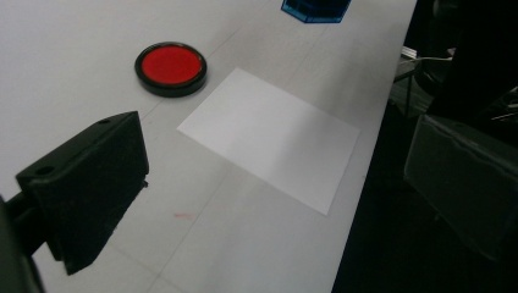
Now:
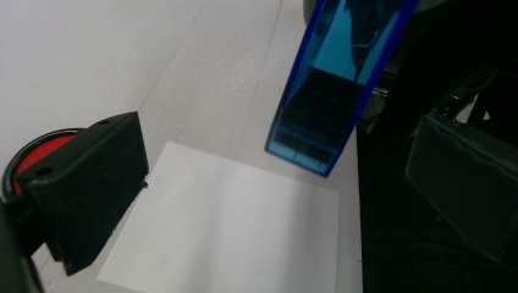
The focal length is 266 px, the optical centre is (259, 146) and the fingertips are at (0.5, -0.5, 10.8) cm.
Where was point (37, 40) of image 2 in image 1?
out of view
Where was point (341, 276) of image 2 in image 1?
[344, 181]
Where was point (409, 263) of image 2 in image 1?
[408, 193]
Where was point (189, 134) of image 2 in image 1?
[253, 67]
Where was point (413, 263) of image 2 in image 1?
[411, 193]
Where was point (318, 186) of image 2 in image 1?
[337, 118]
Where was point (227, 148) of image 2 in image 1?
[278, 81]
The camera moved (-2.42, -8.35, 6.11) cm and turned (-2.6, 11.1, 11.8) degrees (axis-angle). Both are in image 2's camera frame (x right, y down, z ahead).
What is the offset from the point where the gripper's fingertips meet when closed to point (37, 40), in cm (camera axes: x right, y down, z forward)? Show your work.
Match in image 1: out of view, so can't triangulate
Depth by eye ≈ 24.3 cm
Right of the camera ≈ -20.5 cm
Down from the camera ≈ -9.8 cm
From the fingertips = (right, down, depth) - fingertips = (-20.5, -9.8, 24.3) - (0.5, -0.5, 10.8) = (-21.0, -9.3, 13.5) cm
Between the fingers? no
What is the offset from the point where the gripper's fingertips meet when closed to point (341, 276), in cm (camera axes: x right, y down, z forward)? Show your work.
Match in image 1: (344, 181)
Lens distortion: small
Corrected for the turn = (344, 181) rotated by (2.6, -11.1, -11.8) degrees = (294, 155)
Parallax in y = 155 - 276 = -121 px
Pixels from centre = 155 - 146 = 9 px
Depth = (focal length × move down - pixels from centre × move ahead) / parallax = (266 × (-8.35) - 9 × 6.11) / (-121) = (-2221.1 - 54.99) / (-121) = -2276.09 / (-121) = 18.8 cm
Right of the camera ≈ 5.9 cm
Down from the camera ≈ 9.3 cm
From the fingertips = (right, down, depth) - fingertips = (5.9, 9.3, 18.8) - (0.5, -0.5, 10.8) = (5.4, 9.8, 8.0) cm
Between the fingers? no
